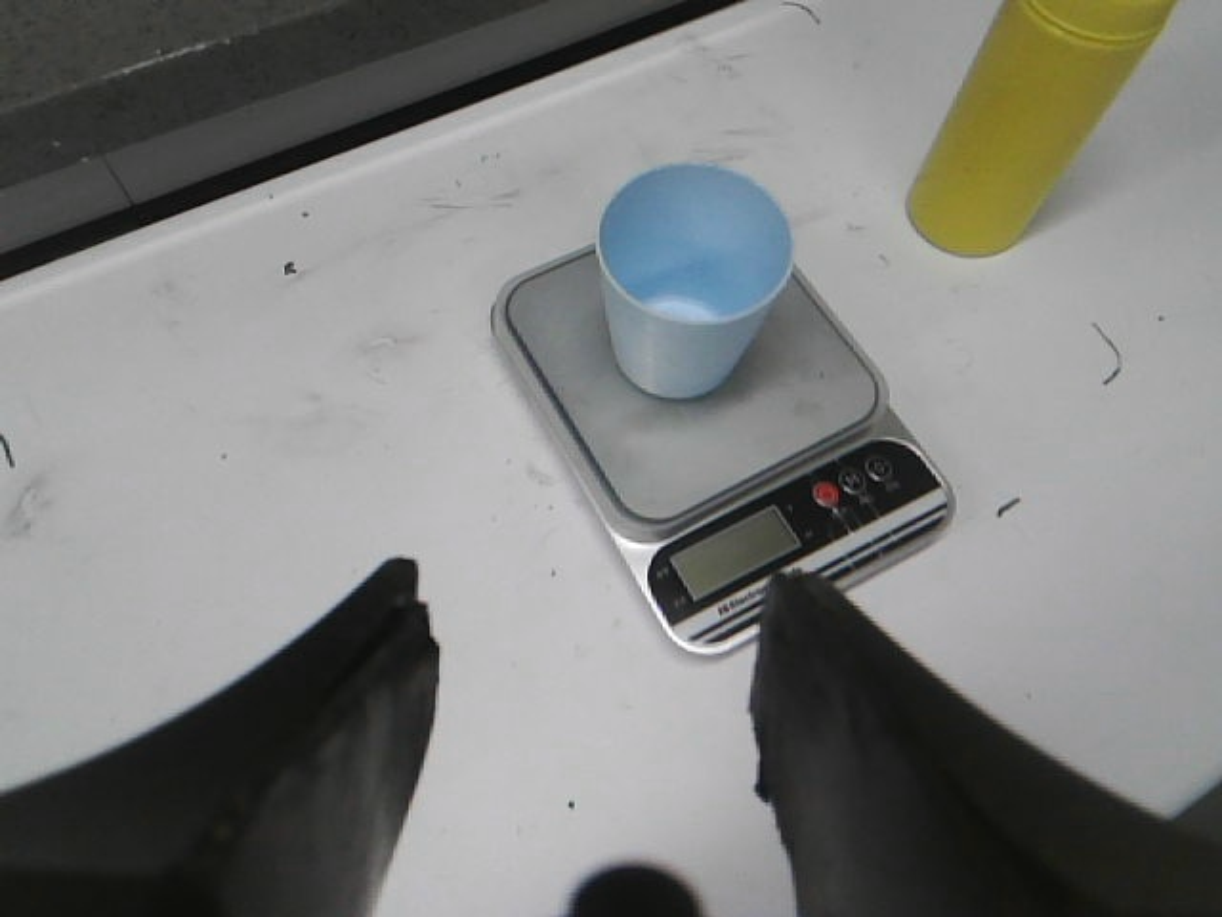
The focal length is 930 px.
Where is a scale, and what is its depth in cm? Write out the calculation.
Location: (787, 469)
Opposite edges: (585, 489), (848, 337)
Apparent size = √((848 - 585)² + (489 - 337)²) = 304 px
Real size ≈ 14.2 cm
Distance = focal length · real size / apparent size = 930 · 14.2 / 304 = 43.4 cm
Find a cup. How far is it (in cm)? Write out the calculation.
Location: (694, 239)
Opposite edges: (683, 165), (713, 388)
Apparent size = √((713 - 683)² + (388 - 165)²) = 225 px
Real size ≈ 9.4 cm
Distance = focal length · real size / apparent size = 930 · 9.4 / 225 = 38.9 cm
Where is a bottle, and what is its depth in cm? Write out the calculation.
Location: (1054, 62)
Opposite edges: (972, 66), (1084, 142)
Apparent size = √((1084 - 972)² + (142 - 66)²) = 135 px
Real size ≈ 6.2 cm
Distance = focal length · real size / apparent size = 930 · 6.2 / 135 = 42.7 cm
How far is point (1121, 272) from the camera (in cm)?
50.6
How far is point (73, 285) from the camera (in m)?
0.477
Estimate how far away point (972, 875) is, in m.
0.070
